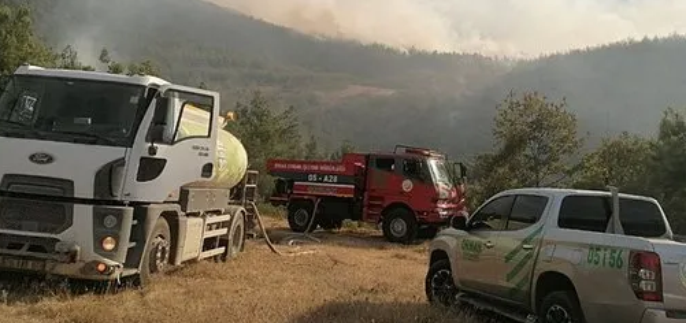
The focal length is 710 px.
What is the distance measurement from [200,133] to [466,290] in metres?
4.53

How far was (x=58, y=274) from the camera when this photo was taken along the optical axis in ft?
28.8

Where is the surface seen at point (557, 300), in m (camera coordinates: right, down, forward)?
(2.12, 1.37, 6.95)

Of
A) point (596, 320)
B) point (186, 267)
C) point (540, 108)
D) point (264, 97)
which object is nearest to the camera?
point (596, 320)

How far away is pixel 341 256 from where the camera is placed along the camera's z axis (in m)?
16.2

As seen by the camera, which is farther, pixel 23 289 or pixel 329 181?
pixel 329 181

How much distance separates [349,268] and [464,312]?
5.51 metres

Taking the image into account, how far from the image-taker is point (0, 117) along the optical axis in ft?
29.9

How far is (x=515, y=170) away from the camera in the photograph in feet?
127

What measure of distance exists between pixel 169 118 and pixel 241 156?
4.76 meters

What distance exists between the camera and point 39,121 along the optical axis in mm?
9094

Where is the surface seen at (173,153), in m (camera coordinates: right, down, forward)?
(-2.30, -0.10, 9.65)

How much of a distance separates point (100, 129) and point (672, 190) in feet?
82.2

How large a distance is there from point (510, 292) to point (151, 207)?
15.2 ft

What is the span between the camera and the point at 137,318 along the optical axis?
7.38 m

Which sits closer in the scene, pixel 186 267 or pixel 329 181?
pixel 186 267

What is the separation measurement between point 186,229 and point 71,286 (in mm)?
1847

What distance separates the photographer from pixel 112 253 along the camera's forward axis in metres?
8.72

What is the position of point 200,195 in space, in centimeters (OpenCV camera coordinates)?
(-224, 53, 1121)

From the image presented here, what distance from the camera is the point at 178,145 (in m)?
9.80

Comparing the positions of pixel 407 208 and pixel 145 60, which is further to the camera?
pixel 145 60

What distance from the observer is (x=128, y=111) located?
9193 mm

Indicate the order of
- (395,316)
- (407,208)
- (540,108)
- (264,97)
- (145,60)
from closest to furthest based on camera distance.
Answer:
(395,316), (407,208), (540,108), (145,60), (264,97)
